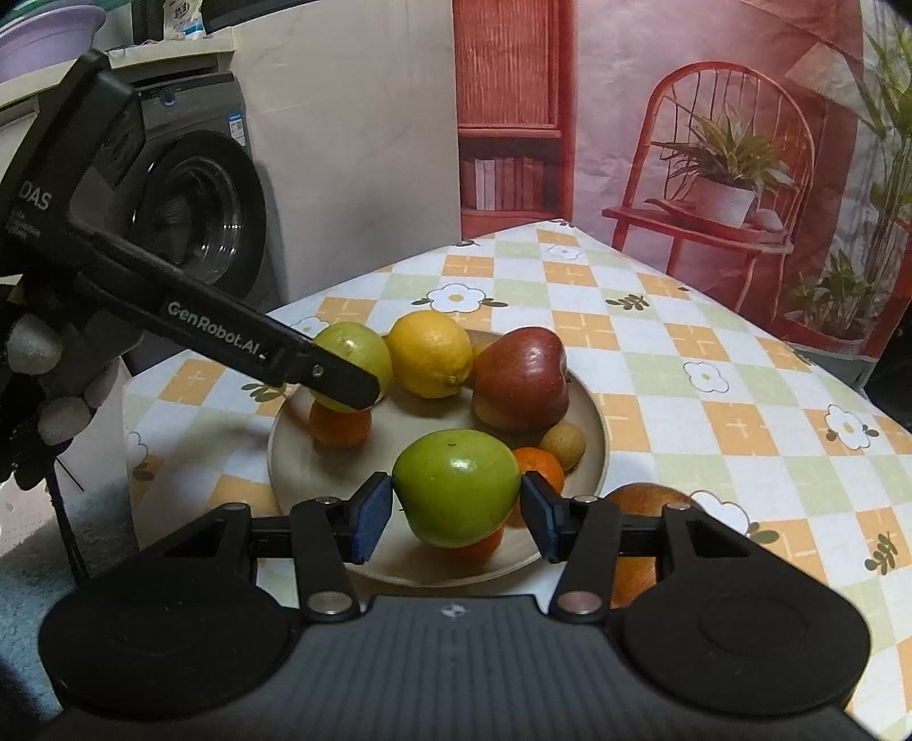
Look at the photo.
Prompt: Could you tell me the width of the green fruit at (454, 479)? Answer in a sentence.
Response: The estimated width of the green fruit at (454, 479) is 3.9 centimeters.

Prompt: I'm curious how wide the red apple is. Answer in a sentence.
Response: To fit around the red apple, the fingers should spread 5.2 centimeters.

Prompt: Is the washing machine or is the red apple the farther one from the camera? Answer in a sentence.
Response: In terms of distance to the camera, between the washing machine and the red apple the larger belongs to the washing machine.

